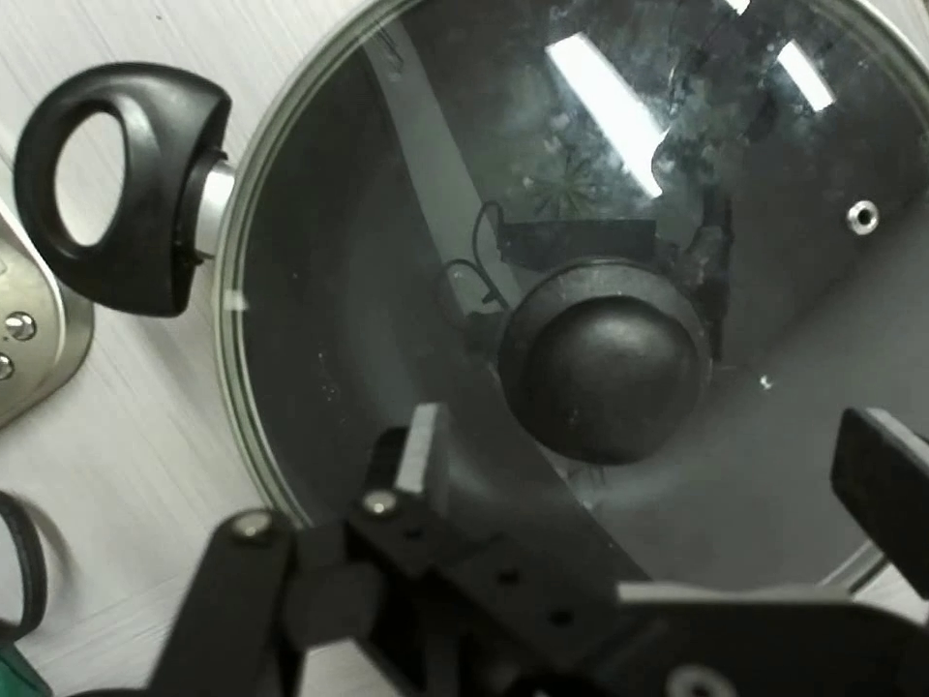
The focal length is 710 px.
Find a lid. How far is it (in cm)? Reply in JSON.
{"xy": [614, 216], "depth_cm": 21.3}
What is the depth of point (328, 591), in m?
0.11
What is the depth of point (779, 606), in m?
0.10
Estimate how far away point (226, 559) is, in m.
0.10
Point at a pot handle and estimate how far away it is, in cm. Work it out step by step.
Location: (132, 272)
Edges: (86, 297), (143, 63)
Apparent size = √((143 − 86)² + (297 − 63)²) = 241 px
Physical size ≈ 7.9 cm
Depth = focal length × physical size ÷ apparent size = 710 × 7.9 ÷ 241 = 23.3 cm
